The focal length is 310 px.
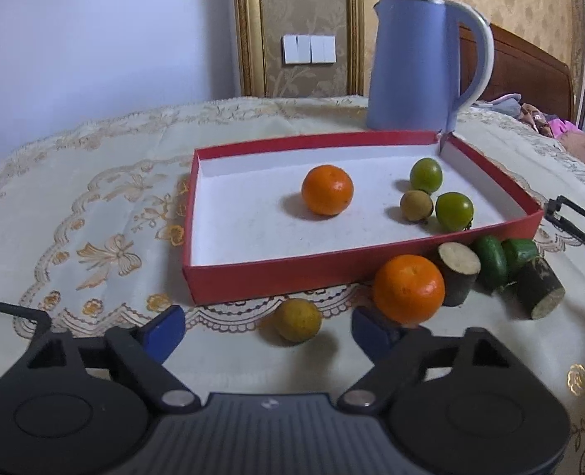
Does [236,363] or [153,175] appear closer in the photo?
[236,363]

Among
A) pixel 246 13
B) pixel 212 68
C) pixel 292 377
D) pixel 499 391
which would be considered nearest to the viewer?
pixel 499 391

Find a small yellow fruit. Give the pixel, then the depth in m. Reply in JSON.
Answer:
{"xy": [298, 318], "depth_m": 0.164}

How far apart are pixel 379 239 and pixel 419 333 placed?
0.16 m

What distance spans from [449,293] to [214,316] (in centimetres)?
15.3

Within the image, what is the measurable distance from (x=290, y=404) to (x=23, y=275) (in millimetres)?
282

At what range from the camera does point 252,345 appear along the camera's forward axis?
169 millimetres

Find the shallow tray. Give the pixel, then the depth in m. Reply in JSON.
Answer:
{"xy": [262, 281], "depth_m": 0.186}

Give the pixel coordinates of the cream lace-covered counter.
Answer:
(71,204)

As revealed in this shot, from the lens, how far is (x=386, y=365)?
2.97 inches

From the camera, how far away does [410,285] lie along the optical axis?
0.555 ft

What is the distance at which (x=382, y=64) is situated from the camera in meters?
0.41

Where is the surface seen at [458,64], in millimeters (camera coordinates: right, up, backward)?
(255, 256, -363)

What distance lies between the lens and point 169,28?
827 mm

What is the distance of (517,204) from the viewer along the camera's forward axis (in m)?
0.26

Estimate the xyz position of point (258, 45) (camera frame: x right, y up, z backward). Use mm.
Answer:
(-94, 590, -816)

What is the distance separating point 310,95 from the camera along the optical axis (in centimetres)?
92.0

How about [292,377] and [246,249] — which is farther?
[246,249]

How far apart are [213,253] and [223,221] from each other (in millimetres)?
41

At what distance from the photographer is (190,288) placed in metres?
0.18
